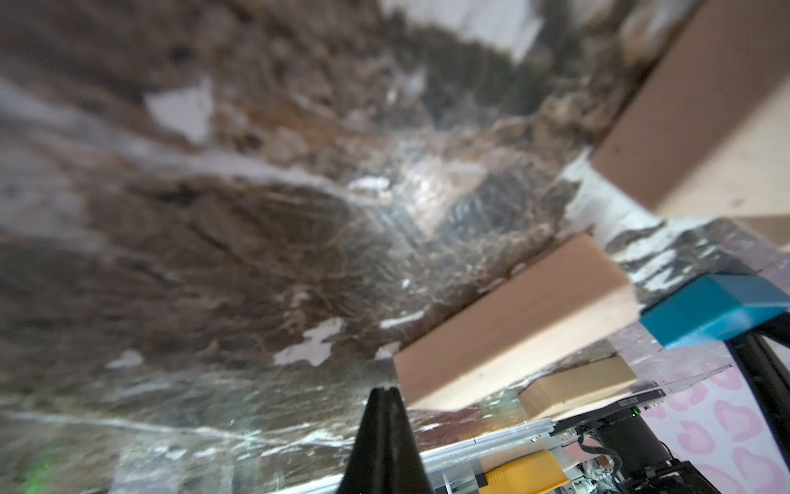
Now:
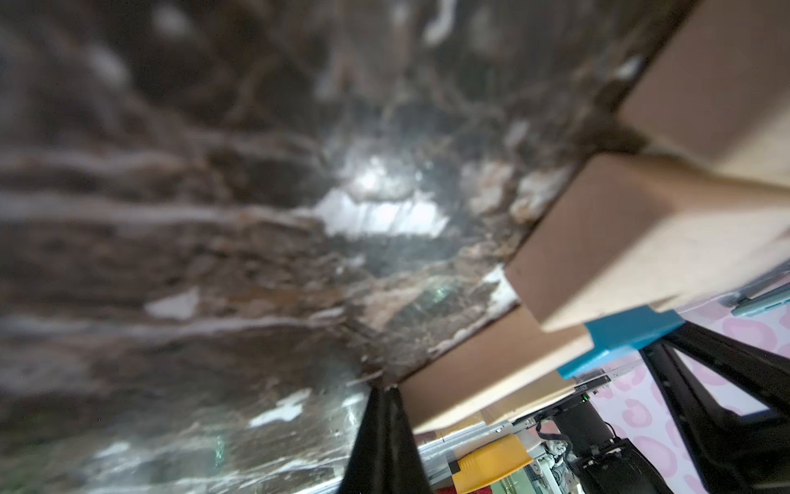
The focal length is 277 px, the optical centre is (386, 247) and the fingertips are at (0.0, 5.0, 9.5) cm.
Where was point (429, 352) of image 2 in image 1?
[479, 292]
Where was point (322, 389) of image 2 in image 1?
[354, 324]
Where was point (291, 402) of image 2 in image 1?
[320, 336]
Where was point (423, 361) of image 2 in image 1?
[468, 302]
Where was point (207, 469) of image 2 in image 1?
[228, 418]
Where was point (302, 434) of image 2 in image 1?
[329, 392]
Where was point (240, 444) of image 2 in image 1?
[262, 390]
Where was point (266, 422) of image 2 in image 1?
[292, 362]
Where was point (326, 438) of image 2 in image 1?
[353, 405]
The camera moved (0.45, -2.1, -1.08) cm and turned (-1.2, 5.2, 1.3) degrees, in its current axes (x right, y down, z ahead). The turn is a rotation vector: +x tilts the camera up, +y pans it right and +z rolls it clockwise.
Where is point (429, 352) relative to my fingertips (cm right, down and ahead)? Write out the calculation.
Match in image 1: (479, 292)
Lens distortion: small
With the camera's turn undone = (479, 292) rotated by (1.2, -5.2, -1.3) degrees = (452, 283)
Disparity in y = 283 − 352 = -69 px
Pixels from centre = 283 − 247 = 36 px
Depth = (focal length × move down − pixels from centre × move ahead) ÷ disparity = (277 × (-2.1) − 36 × (-1.08)) ÷ (-69) = (-581.7 − (-38.88)) ÷ (-69) = -542.82 ÷ (-69) = 7.9 cm
Right of the camera ≈ 1.2 cm
Down from the camera ≈ 2.8 cm
Offset = (right, down, depth) − fingertips = (1.2, 2.8, 7.9) − (0.0, 5.0, 9.5) = (1.2, -2.2, -1.6) cm
Between the fingers? no
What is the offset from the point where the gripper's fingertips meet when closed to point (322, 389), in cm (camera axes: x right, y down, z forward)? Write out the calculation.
Match in image 1: (354, 324)
Lens distortion: small
With the camera's turn undone = (354, 324) rotated by (1.2, -5.2, -1.3) degrees = (330, 320)
Disparity in y = 320 − 389 = -69 px
Pixels from centre = 320 − 247 = 73 px
Depth = (focal length × move down − pixels from centre × move ahead) ÷ disparity = (277 × (-2.1) − 73 × (-1.08)) ÷ (-69) = (-581.7 − (-78.84)) ÷ (-69) = -502.86 ÷ (-69) = 7.3 cm
Right of the camera ≈ -1.7 cm
Down from the camera ≈ 3.5 cm
Offset = (right, down, depth) − fingertips = (-1.7, 3.5, 7.3) − (0.0, 5.0, 9.5) = (-1.7, -1.5, -2.2) cm
Between the fingers? no
